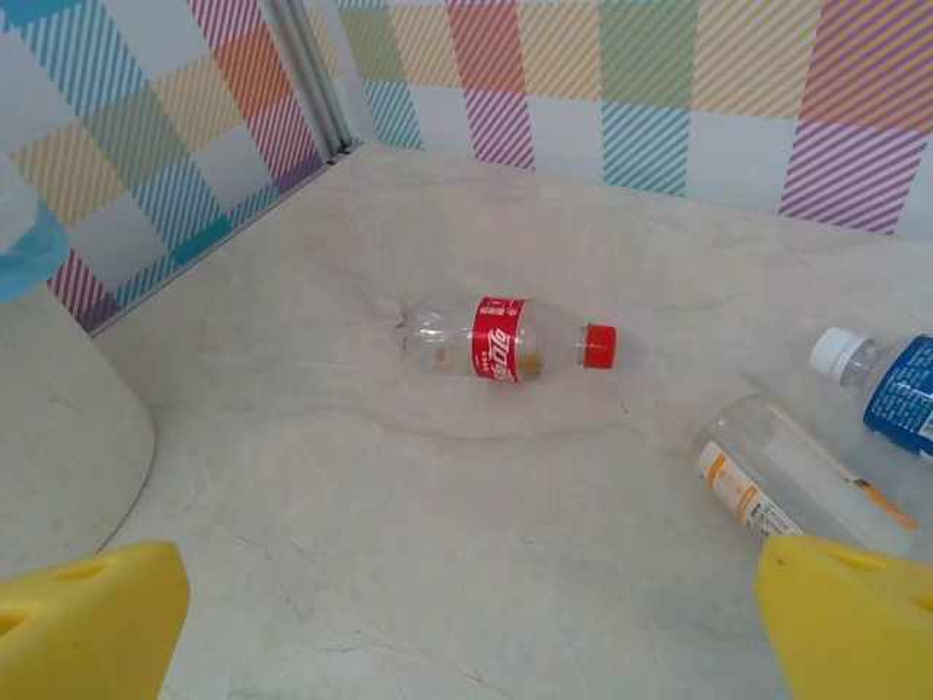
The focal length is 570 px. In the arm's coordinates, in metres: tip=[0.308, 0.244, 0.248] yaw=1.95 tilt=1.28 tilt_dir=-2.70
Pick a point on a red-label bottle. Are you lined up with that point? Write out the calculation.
Red-label bottle: pixel (503, 347)
Spot straight below the gripper: below the picture
Gap right in the picture ~ -0.008 m
Gap up in the picture ~ 0.241 m
Picture right, in the arm's axes = (cos(yaw), sin(yaw)) = (cos(1.95), sin(1.95)) = (-0.370, 0.929)
Picture up, in the arm's axes = (-sin(yaw), cos(yaw)) = (-0.929, -0.370)
Move = gap right * picture right + gap up * picture up = -0.008 * (-0.370, 0.929) + 0.241 * (-0.929, -0.370) = (-0.221, -0.097) m
New position = tip + move = (0.308, 0.244) + (-0.221, -0.097) = (0.087, 0.147) m
Distance to move = sqrt((-0.221)**2 + (-0.097)**2) = 0.241 m
Lined up (within 0.02 m)? 0.241 >= 0.02, so no
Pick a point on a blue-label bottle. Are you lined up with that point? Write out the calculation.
Blue-label bottle: pixel (897, 387)
Spot straight below the gripper: below the picture
Gap right in the picture ~ 0.199 m
Gap up in the picture ~ 0.162 m
Picture right, in the arm's axes = (cos(yaw), sin(yaw)) = (cos(1.95), sin(1.95)) = (-0.370, 0.929)
Picture up, in the arm's axes = (-sin(yaw), cos(yaw)) = (-0.929, -0.370)
Move = gap right * picture right + gap up * picture up = 0.199 * (-0.370, 0.929) + 0.162 * (-0.929, -0.370) = (-0.224, 0.125) m
New position = tip + move = (0.308, 0.244) + (-0.224, 0.125) = (0.084, 0.369) m
Distance to move = sqrt((-0.224)**2 + 0.125**2) = 0.257 m
Lined up (within 0.02 m)? 0.257 >= 0.02, so no
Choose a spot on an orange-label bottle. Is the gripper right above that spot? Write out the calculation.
Orange-label bottle: pixel (766, 481)
Spot straight below the gripper: below the picture
Gap right in the picture ~ 0.122 m
Gap up in the picture ~ 0.125 m
Picture right, in the arm's axes = (cos(yaw), sin(yaw)) = (cos(1.95), sin(1.95)) = (-0.370, 0.929)
Picture up, in the arm's axes = (-sin(yaw), cos(yaw)) = (-0.929, -0.370)
Move = gap right * picture right + gap up * picture up = 0.122 * (-0.370, 0.929) + 0.125 * (-0.929, -0.370) = (-0.161, 0.067) m
New position = tip + move = (0.308, 0.244) + (-0.161, 0.067) = (0.147, 0.311) m
Distance to move = sqrt((-0.161)**2 + 0.067**2) = 0.174 m
Lined up (within 0.02 m)? 0.174 >= 0.02, so no
